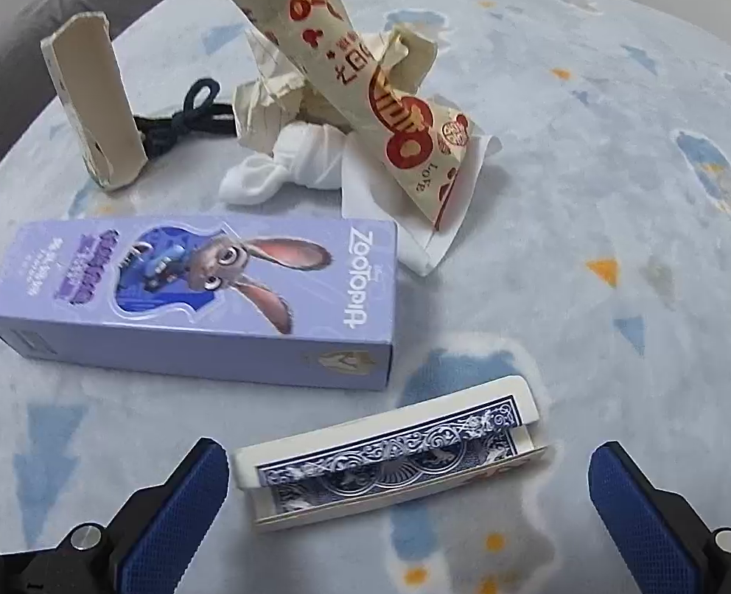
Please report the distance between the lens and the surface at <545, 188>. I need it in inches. 7.6 inches
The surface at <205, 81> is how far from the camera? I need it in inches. 8.2 inches
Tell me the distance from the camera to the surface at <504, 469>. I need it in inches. 4.9 inches
